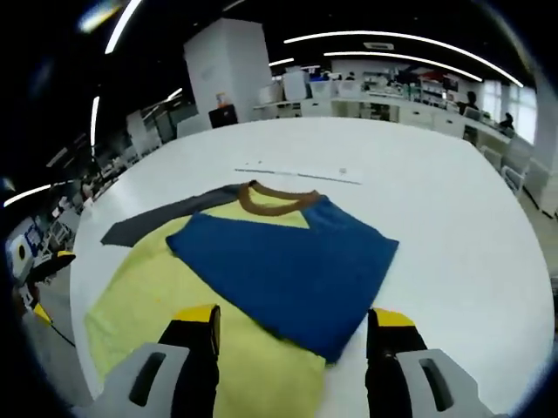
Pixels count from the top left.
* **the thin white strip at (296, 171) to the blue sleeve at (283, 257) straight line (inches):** 8.4
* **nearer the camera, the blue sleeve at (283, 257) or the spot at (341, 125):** blue sleeve at (283, 257)
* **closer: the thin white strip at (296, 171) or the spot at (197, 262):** spot at (197, 262)
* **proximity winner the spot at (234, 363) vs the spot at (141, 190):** spot at (234, 363)
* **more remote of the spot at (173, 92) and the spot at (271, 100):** spot at (173, 92)
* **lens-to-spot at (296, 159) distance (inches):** 16.0
